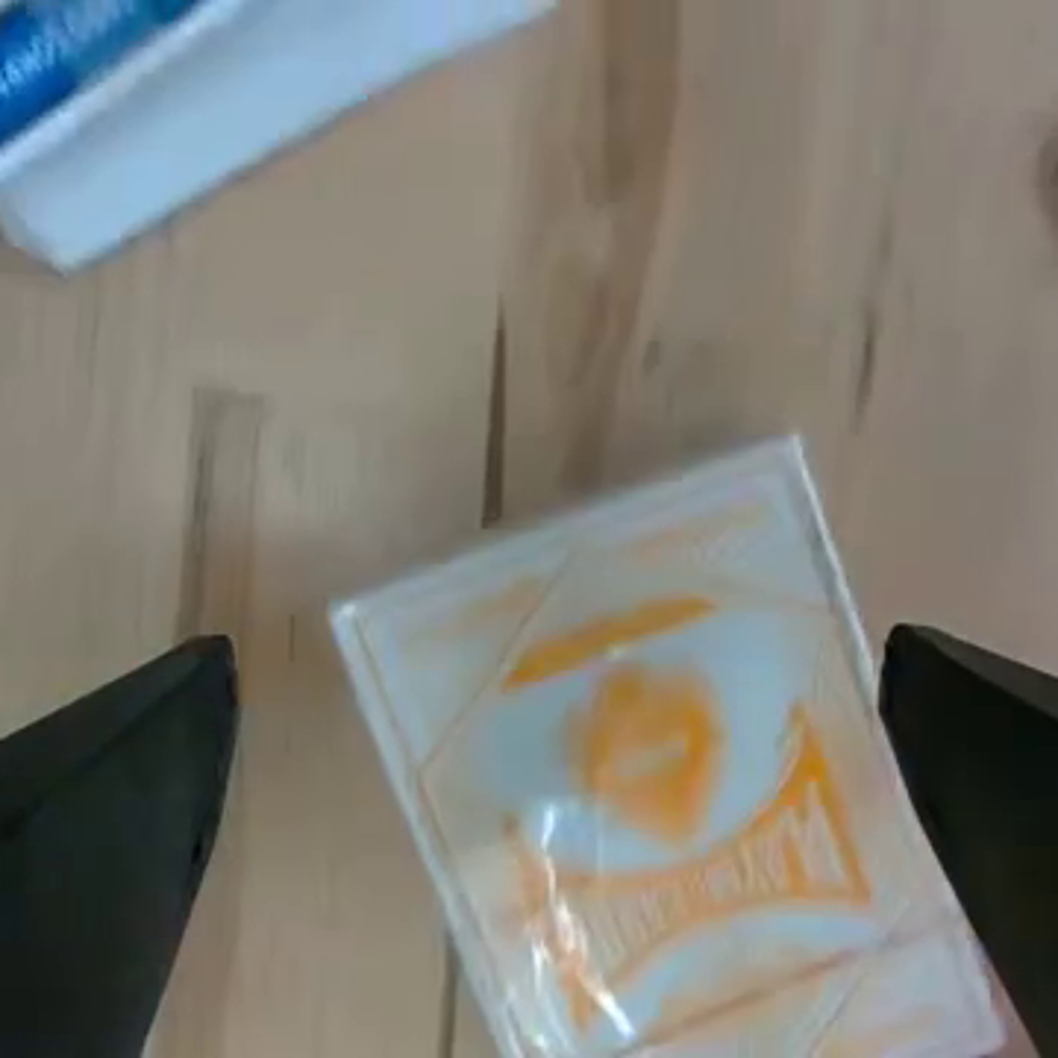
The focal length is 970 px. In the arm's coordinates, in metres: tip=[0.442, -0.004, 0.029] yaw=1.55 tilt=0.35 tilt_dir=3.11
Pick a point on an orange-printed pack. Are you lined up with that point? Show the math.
Orange-printed pack: at (618, 671)
Going straight down, the gripper lands at: (570, 665)
Offset right in the image ≈ 0.006 m
Offset up in the image ≈ -0.001 m
Image right, in the arm's axes = (cos(yaw), sin(yaw)) = (cos(1.55), sin(1.55)) = (0.021, 1.000)
Image up, in the arm's axes = (-sin(yaw), cos(yaw)) = (-1.000, 0.021)
Move = offset right × image right + offset up × image up = 0.006 × (0.021, 1.000) + (-0.001) × (-1.000, 0.021) = (0.001, 0.006) m
New position = tip + move = (0.442, -0.004) + (0.001, 0.006) = (0.443, 0.002) m
Length of the move = √(0.001² + 0.006²) = 0.006 m
Lined up (within 0.02 m)? 0.006 < 0.02, so yes
